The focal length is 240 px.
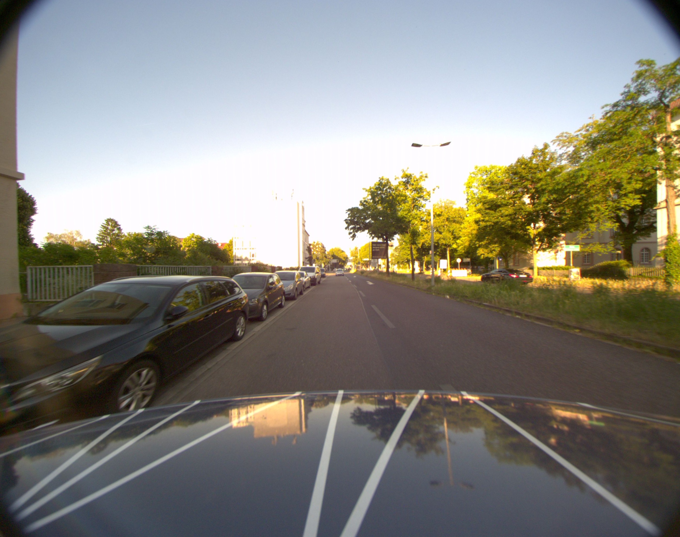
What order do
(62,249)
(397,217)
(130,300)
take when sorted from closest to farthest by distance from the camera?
1. (130,300)
2. (397,217)
3. (62,249)

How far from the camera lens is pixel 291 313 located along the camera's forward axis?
9111 mm

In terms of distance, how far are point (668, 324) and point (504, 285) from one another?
567 centimetres

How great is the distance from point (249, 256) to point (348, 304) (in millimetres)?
75030

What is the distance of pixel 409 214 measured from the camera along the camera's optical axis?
19.0 m

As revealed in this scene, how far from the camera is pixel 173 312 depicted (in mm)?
4849

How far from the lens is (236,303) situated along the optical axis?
5320mm

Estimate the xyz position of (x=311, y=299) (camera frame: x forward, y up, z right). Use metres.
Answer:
(13.38, -1.56, -1.65)

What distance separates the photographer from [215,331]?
4249 mm

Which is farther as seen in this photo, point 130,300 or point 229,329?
point 229,329

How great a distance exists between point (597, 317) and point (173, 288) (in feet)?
26.8

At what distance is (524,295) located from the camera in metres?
7.80

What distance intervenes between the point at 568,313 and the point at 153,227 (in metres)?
34.2

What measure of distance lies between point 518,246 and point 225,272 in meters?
34.1

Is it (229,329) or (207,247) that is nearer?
(229,329)

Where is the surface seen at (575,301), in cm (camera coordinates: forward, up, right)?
(722, -92, 708)

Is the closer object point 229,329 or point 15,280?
point 229,329

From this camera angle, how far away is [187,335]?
11.4 feet

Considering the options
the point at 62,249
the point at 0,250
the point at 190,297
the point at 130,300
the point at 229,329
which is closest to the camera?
the point at 130,300

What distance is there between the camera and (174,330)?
127 inches

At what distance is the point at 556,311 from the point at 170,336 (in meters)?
8.79

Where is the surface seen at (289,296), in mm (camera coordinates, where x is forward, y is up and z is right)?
(11568, -1214, -2503)

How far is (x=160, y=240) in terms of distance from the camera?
27692 mm
